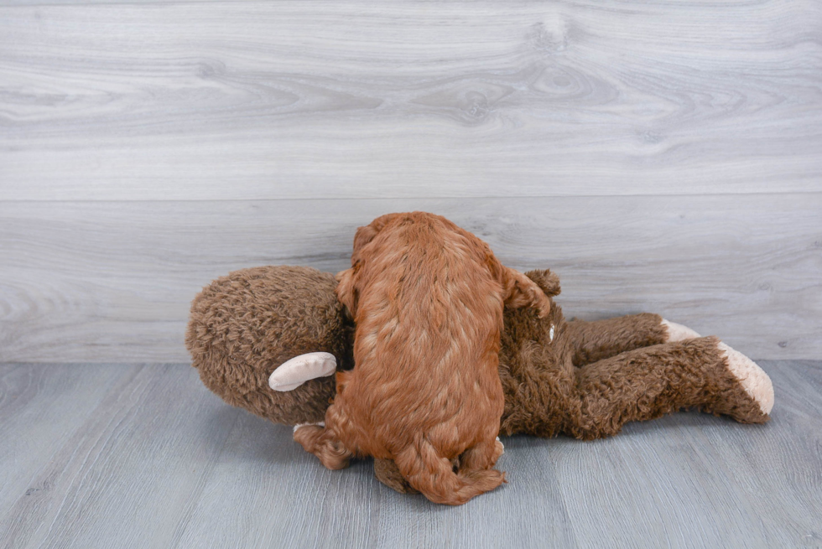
Can I get the width of the puppy at pixel <423, 355>? -> Just about 4.9in.
Which is nearer to us in this shot, the stuffed animal toy or the puppy at pixel <423, 355>? -> Going with the puppy.
What is the true length of the stuffed animal toy, not its size in pixels? -> About 22.9in, I think.
